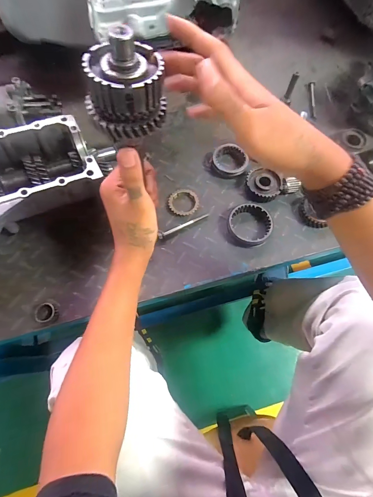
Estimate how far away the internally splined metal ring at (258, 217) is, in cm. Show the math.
Opposite edges: (226, 225), (273, 225)
Real size ≈ 8.4 cm
Size in the image = 273 - 226 = 47 px
Focal length ≈ 270 px
Distance from the camera = focal length * real size / size in the image = 270 * 8.4 / 47 = 48.3 cm
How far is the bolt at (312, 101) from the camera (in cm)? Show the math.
Opposite edges: (311, 81), (312, 120)
Real size ≈ 9.0 cm
Size in the image = sqrt((312 - 311)^2 + (120 - 81)^2) = 39 px
Distance from the camera = focal length * real size / size in the image = 270 * 9.0 / 39 = 62.3 cm
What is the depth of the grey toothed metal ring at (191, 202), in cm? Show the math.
Opposite edges: (166, 202), (199, 202)
Real size ≈ 6.2 cm
Size in the image = 199 - 166 = 33 px
Distance from the camera = focal length * real size / size in the image = 270 * 6.2 / 33 = 50.7 cm
